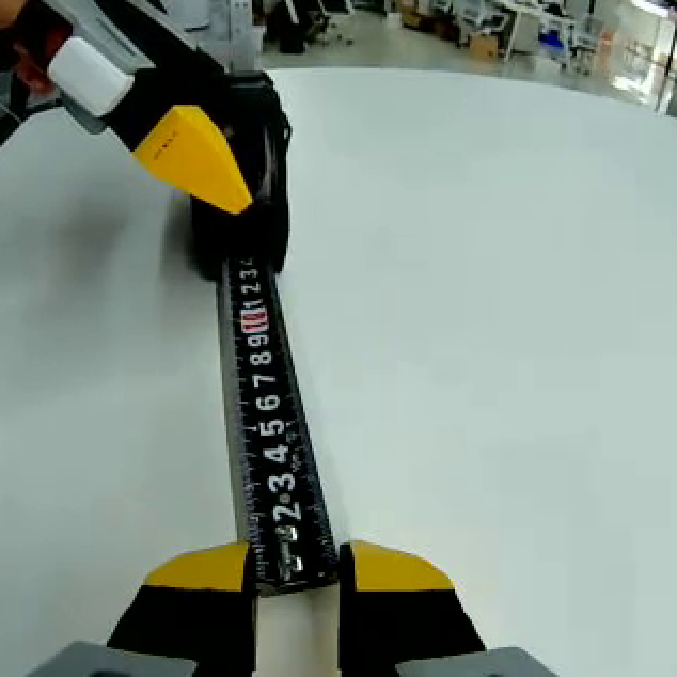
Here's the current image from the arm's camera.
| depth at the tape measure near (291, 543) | 11 centimetres. |
